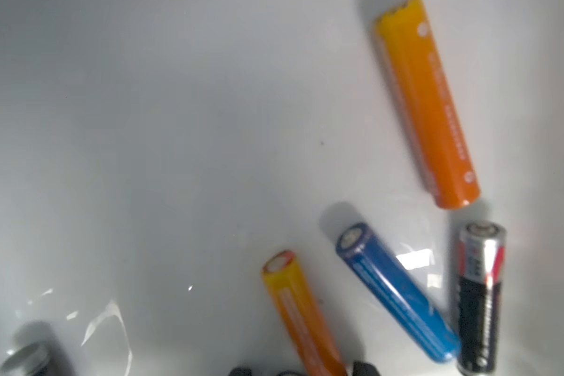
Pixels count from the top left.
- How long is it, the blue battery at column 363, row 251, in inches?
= 1.8
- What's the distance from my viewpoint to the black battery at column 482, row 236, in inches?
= 3.1
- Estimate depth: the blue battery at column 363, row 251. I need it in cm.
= 7.7
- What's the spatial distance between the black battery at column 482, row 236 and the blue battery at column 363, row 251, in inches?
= 1.2
